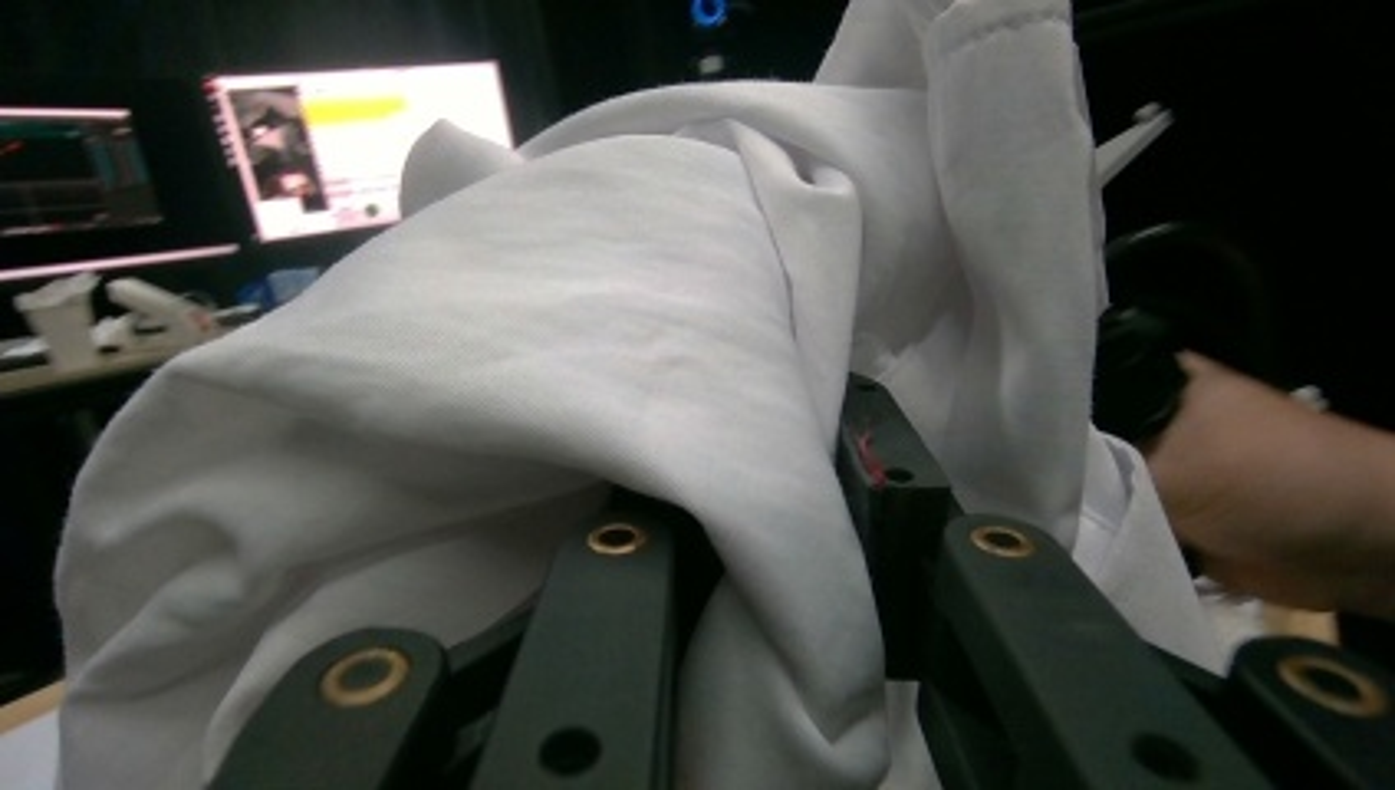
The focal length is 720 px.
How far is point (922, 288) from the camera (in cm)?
10.9
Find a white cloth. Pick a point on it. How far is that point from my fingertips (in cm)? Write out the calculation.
Where the fingertips would meet: pixel (759, 443), depth ≈ 11.4 cm
White cloth: pixel (607, 320), depth ≈ 8.4 cm
Forward = object depth - fingertip depth = 8.4 - 11.4 = -3.0 cm
Right of the fingertips ≈ -2.0 cm
Down from the fingertips ≈ -1.6 cm
Straight-line distance = √(forward² + right² + down²) = √((-3.0)² + (-2.0)² + (-1.6)²) = 3.9 cm
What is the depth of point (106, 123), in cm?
134.4
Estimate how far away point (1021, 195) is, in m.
0.095
